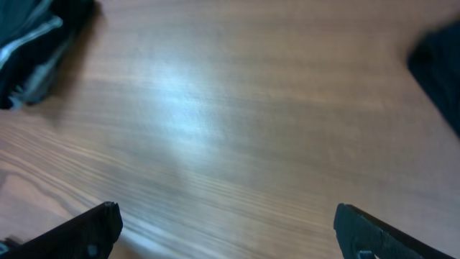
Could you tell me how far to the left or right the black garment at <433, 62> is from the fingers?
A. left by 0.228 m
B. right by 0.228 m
B
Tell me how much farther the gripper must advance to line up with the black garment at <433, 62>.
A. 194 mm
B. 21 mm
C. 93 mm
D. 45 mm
A
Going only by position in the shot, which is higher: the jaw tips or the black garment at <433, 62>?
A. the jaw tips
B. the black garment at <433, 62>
B
